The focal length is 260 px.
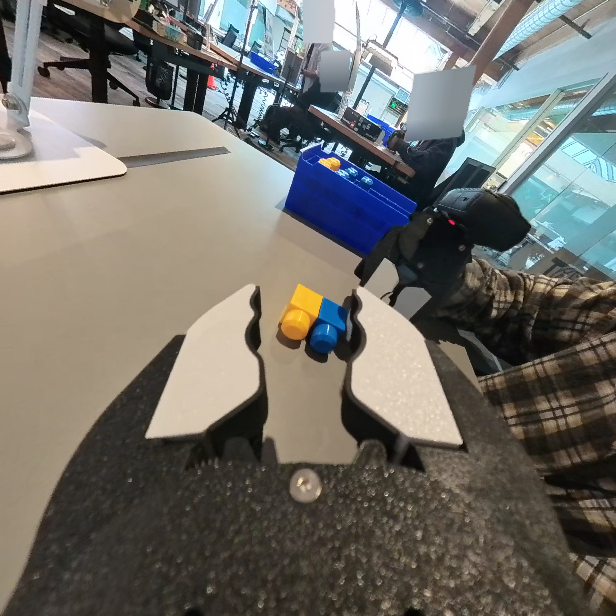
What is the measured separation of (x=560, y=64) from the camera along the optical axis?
151.42 inches

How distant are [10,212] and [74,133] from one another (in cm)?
21.4

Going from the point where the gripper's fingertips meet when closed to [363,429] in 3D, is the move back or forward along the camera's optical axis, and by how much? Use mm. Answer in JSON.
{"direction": "back", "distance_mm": 72}

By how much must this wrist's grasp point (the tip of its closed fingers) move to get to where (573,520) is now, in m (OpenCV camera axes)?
(0.274, 0.228, 0.122)

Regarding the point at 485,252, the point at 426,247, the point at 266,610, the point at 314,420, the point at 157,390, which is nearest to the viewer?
the point at 266,610

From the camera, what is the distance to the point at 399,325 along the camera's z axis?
0.325ft

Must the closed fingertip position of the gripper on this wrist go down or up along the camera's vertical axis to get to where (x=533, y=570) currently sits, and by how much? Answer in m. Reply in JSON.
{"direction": "down", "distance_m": 0.053}

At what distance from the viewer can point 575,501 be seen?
0.892ft

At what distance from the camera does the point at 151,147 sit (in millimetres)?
431

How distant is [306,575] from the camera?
1.55 inches

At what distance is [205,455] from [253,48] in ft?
19.720

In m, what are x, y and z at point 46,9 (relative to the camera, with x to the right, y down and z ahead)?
(-1.922, -2.193, 1.896)

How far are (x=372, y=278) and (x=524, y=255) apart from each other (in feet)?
11.772

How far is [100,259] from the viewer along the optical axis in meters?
0.229

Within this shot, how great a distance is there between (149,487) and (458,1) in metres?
7.714

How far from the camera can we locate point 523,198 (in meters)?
3.423

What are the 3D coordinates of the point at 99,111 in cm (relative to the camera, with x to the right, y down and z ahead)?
(-34.8, -32.9, 43.2)

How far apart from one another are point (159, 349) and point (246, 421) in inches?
6.29

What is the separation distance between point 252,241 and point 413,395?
0.336 meters

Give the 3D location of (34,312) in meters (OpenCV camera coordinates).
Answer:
(-0.185, 0.003, 0.175)

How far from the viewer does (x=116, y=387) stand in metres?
0.166

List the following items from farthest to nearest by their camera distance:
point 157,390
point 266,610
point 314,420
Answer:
point 314,420
point 157,390
point 266,610

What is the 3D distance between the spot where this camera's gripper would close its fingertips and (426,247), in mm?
165

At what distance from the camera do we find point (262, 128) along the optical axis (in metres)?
4.219

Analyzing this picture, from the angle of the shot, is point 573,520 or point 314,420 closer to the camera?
point 314,420

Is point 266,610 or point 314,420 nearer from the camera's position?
point 266,610
